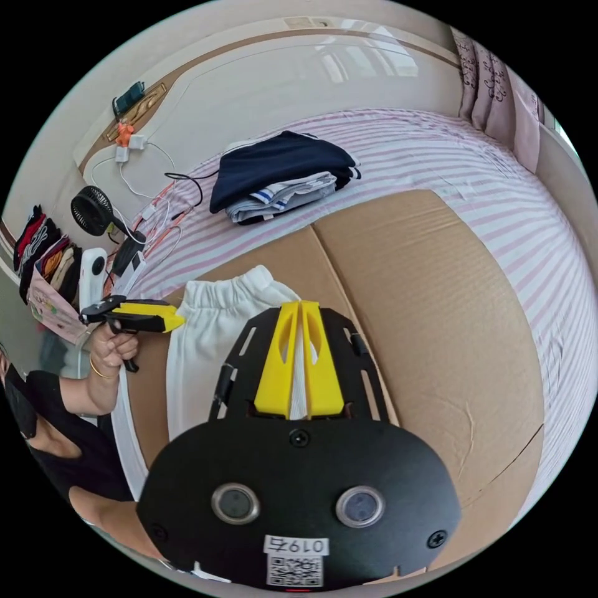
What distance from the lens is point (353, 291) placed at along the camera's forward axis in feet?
0.965

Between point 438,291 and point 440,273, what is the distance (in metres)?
0.040

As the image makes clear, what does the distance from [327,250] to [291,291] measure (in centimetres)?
10.8

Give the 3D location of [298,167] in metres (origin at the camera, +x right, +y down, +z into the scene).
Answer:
(-0.002, -0.311, 0.330)

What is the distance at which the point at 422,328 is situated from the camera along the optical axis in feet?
0.831

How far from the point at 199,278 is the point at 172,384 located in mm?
265

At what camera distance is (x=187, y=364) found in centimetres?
32.1

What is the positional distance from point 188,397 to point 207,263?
34.7cm

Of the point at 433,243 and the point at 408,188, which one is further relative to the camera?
the point at 408,188

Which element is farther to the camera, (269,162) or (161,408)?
(269,162)

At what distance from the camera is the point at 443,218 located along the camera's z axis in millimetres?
305

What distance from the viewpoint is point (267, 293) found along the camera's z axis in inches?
12.30

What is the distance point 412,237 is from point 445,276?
0.350ft

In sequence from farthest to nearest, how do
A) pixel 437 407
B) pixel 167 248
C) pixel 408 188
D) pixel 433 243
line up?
pixel 167 248 > pixel 408 188 > pixel 433 243 > pixel 437 407

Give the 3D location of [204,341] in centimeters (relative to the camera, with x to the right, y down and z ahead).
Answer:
(-20.0, 7.7, 33.3)

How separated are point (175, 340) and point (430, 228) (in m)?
0.622

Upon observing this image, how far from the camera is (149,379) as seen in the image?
0.339 metres

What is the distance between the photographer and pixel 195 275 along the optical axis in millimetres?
445

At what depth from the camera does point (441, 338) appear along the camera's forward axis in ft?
0.780

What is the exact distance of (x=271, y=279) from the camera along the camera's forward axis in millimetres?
322

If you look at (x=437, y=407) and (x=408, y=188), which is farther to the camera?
(x=408, y=188)

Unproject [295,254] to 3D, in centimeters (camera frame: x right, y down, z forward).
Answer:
(-0.7, -9.8, 34.0)

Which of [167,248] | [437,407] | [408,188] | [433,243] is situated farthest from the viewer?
[167,248]
